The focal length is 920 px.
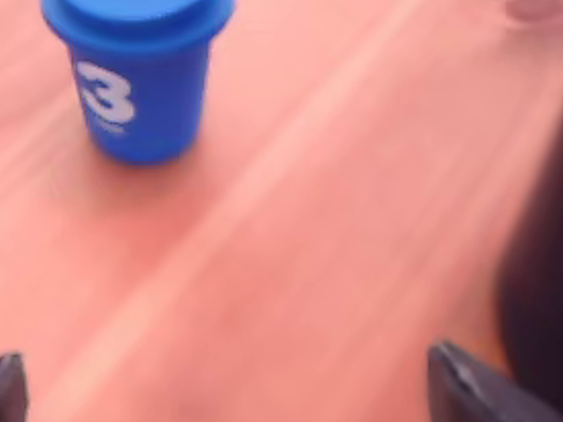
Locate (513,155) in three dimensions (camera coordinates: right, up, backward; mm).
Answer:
(49, 12, -201)

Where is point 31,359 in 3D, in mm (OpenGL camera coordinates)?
(-44, -26, -161)

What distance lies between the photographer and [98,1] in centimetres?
15.9

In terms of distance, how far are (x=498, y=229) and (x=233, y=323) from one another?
57mm

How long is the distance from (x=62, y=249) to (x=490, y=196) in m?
0.087

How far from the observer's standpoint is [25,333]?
6.44 inches

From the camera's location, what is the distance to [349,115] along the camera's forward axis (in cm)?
20.5

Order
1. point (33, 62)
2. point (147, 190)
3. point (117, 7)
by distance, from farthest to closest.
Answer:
point (33, 62)
point (147, 190)
point (117, 7)

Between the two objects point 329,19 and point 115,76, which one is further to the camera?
point 329,19

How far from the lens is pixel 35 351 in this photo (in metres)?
0.161

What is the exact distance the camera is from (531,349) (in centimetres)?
15.9

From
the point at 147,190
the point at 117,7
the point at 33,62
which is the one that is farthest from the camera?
the point at 33,62

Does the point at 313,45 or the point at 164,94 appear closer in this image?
the point at 164,94

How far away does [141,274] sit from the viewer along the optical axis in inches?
6.84

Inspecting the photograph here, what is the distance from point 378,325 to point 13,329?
0.066 meters

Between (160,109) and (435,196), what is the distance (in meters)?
0.059

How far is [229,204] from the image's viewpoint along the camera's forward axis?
0.186 metres

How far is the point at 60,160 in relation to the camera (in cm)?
19.0

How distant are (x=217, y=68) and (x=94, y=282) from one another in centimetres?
6.4

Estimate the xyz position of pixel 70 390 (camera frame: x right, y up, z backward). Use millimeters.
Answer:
(-36, -31, -158)

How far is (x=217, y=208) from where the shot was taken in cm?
18.5

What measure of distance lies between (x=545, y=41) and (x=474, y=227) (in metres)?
0.062
